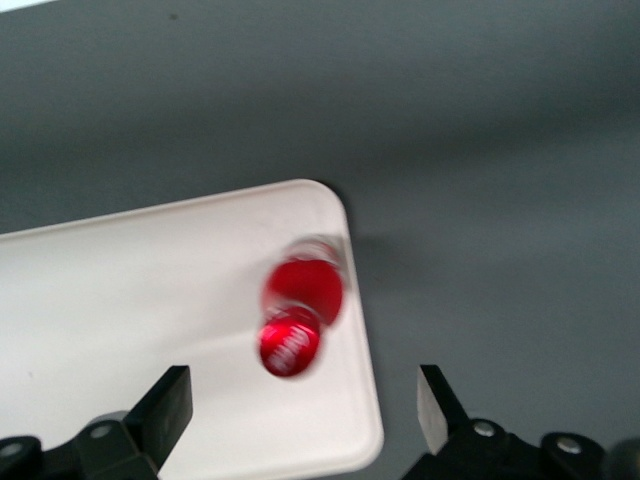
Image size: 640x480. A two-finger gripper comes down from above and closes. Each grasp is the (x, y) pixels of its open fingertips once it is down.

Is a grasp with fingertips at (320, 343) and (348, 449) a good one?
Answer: No

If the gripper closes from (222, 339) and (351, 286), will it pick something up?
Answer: Yes

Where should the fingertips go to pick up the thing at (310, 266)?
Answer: [[262, 289], [336, 348]]

